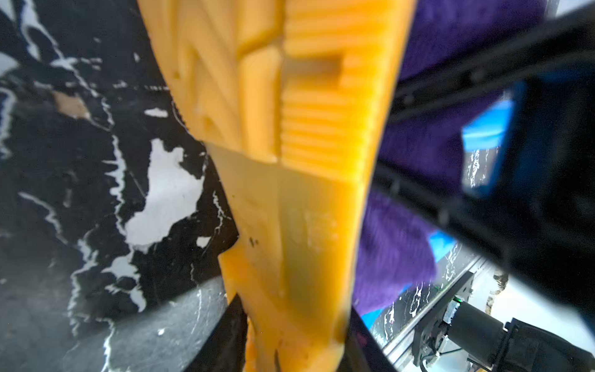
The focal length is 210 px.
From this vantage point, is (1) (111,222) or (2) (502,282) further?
(2) (502,282)

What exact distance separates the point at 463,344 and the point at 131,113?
0.473m

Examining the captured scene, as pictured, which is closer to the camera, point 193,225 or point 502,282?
point 193,225

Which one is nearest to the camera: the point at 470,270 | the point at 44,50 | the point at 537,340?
the point at 44,50

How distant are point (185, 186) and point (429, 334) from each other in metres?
0.396

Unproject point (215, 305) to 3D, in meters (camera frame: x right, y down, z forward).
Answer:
(-0.043, 0.058, 0.109)

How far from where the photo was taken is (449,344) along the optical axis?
0.386 meters

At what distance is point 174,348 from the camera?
101 mm

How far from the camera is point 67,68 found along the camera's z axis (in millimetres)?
61

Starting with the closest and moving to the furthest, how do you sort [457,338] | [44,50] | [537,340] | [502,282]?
[44,50] < [537,340] < [457,338] < [502,282]

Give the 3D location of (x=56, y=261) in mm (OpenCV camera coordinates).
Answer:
(-83, 24, 69)

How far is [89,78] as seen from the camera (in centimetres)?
6.4

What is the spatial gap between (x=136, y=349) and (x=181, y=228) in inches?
2.15

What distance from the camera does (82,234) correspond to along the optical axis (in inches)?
2.82

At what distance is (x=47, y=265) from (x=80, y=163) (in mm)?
34

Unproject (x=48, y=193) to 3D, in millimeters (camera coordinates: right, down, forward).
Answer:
(-80, 2, 64)

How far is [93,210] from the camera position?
0.072 meters

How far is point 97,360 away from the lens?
0.272ft

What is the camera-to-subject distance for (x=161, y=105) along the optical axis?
3.00 inches

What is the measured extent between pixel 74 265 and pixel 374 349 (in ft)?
0.344

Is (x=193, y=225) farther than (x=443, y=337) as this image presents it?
No

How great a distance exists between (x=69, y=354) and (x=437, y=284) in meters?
0.384

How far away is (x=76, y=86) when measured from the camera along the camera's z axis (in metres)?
0.063
